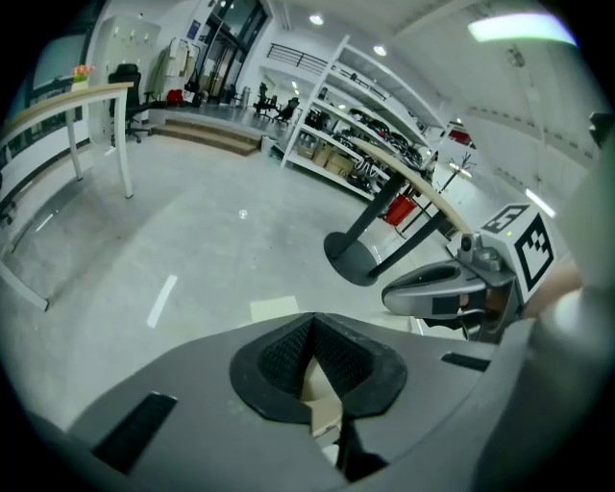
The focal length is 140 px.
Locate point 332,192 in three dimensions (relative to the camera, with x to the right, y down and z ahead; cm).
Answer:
(33.9, -75.5, 204.9)

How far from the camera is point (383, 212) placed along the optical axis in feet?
7.551

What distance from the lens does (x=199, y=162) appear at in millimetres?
1186

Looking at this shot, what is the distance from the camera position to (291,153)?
6.727 feet

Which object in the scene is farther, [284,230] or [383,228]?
[383,228]

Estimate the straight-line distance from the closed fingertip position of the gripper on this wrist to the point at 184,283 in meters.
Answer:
0.727

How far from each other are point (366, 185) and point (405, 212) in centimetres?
82.0

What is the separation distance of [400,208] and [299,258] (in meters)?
2.108

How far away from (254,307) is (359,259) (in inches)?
36.61

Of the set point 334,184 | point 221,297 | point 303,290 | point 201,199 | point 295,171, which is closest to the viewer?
point 221,297

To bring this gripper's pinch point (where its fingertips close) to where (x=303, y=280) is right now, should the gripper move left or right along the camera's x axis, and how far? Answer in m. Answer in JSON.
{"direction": "left", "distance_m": 0.047}

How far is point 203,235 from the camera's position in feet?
2.386

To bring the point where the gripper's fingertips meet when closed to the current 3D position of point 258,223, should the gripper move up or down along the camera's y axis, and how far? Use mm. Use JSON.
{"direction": "up", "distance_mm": 199}

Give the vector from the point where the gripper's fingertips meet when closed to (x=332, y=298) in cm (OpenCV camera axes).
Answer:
(12.6, 27.6, 73.0)

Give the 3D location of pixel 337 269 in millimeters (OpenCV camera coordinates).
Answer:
(201, 184, 1023)

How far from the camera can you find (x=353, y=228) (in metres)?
0.899

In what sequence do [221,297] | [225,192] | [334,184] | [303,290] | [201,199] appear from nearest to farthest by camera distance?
1. [221,297]
2. [303,290]
3. [201,199]
4. [225,192]
5. [334,184]

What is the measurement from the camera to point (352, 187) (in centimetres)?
219.0

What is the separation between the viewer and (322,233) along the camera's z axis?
1.237 metres

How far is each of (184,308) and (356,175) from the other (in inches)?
99.46

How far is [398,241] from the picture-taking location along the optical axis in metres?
2.024

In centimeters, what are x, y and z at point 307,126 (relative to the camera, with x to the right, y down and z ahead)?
(-3.7, -152.1, 157.2)

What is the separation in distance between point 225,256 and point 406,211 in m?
2.652

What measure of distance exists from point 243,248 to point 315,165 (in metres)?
1.856

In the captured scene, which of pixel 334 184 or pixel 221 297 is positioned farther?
pixel 334 184

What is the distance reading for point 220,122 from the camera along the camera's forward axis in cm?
176.3
